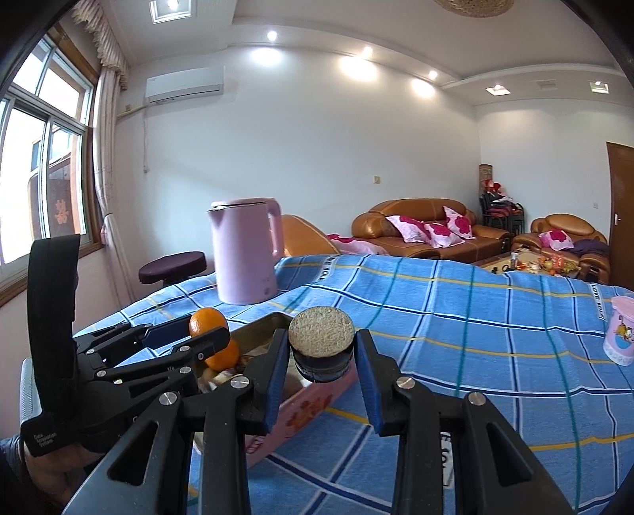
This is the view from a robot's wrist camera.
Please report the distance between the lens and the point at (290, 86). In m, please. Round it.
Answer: 2.05 m
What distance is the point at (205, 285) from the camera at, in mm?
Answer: 548 mm
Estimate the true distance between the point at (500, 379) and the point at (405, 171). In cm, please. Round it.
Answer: 313 cm
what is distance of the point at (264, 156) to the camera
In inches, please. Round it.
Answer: 86 in
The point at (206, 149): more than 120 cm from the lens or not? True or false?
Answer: true
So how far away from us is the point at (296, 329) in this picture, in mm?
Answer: 119 mm
